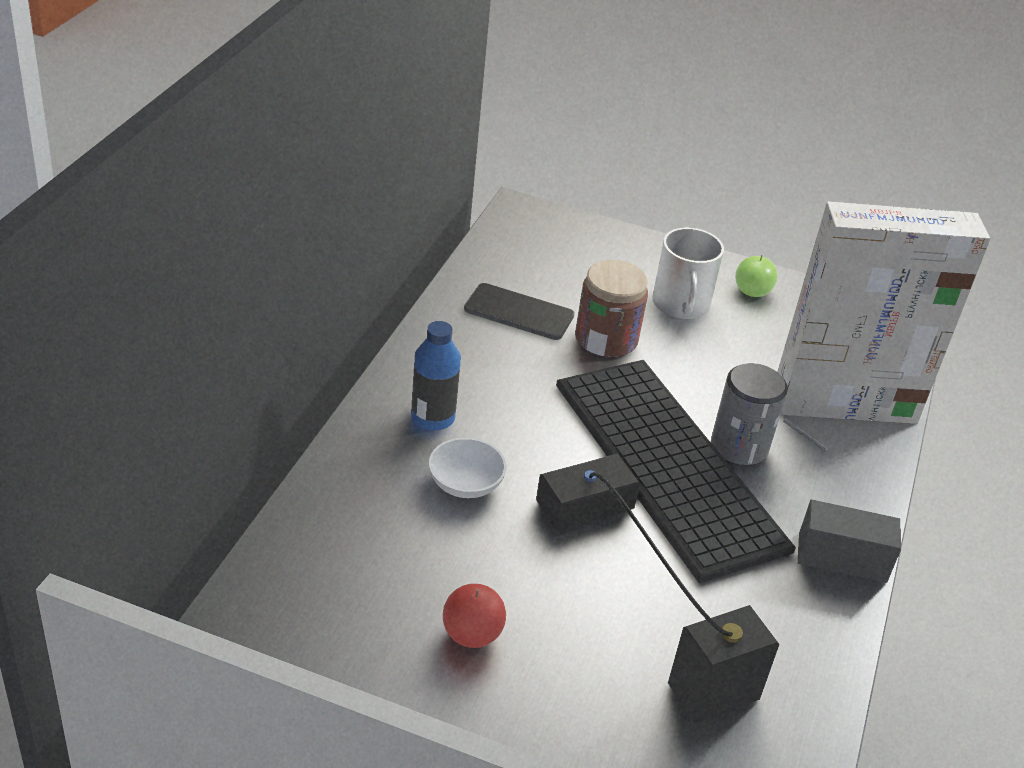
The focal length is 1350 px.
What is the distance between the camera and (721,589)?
4.945 ft

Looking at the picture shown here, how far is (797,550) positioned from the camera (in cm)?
156.5

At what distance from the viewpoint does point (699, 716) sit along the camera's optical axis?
135.8 cm

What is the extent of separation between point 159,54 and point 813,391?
8.156 ft

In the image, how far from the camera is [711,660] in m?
1.31

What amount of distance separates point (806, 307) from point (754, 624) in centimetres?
46.9

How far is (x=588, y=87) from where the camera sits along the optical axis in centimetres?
371.2

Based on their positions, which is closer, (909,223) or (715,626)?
(715,626)

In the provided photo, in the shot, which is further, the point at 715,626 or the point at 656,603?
the point at 656,603

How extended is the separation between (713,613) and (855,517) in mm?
203

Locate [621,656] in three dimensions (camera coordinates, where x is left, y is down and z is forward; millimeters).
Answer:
(-116, 288, 1422)

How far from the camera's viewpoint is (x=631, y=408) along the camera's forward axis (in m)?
1.70

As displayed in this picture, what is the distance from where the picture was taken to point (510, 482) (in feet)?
5.26

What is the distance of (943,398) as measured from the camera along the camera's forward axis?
2.82m

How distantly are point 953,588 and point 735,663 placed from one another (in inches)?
48.56

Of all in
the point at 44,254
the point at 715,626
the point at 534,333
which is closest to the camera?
the point at 44,254

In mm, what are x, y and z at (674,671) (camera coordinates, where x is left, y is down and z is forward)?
(-166, 294, 1379)
